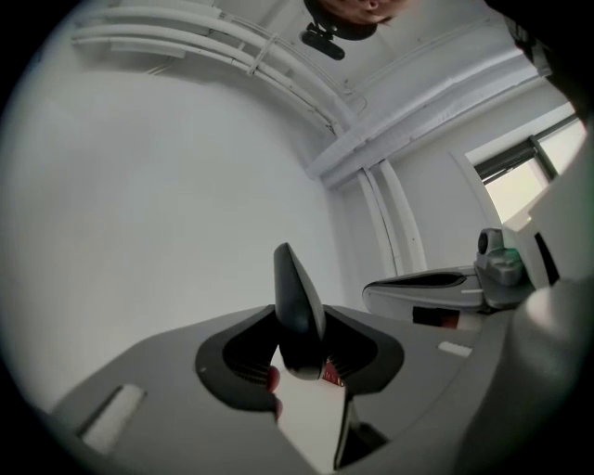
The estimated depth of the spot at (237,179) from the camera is 65.6 cm.
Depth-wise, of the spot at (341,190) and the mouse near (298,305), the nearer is the mouse near (298,305).
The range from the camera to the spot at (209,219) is 51.8 cm.
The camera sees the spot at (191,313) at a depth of 38.0 cm.
